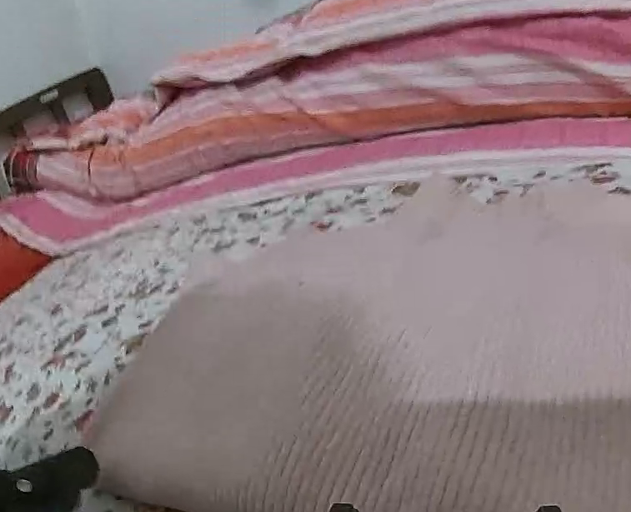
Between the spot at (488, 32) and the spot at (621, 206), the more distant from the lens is the spot at (488, 32).
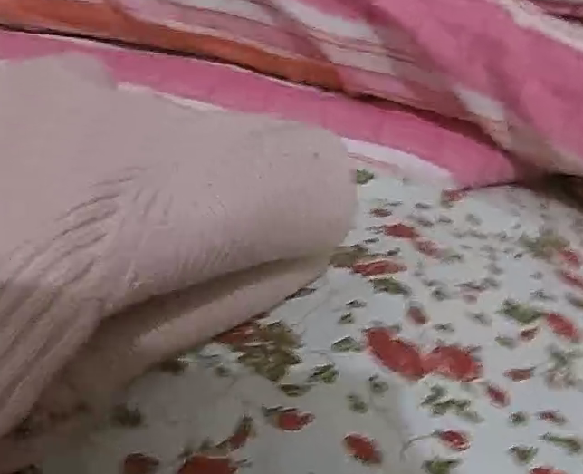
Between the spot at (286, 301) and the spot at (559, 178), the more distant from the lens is the spot at (559, 178).
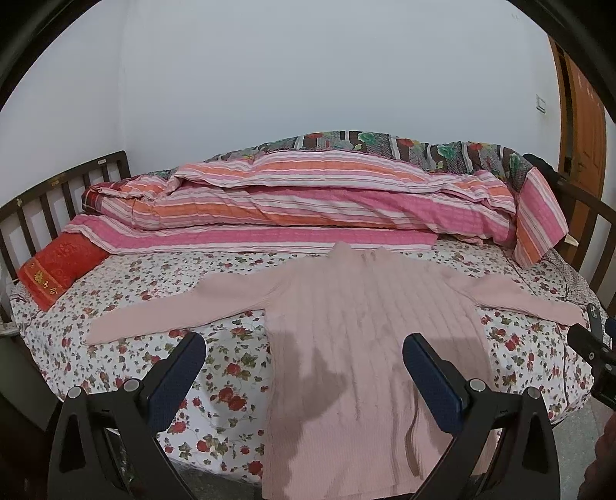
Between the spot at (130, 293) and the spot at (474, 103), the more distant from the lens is the spot at (474, 103).
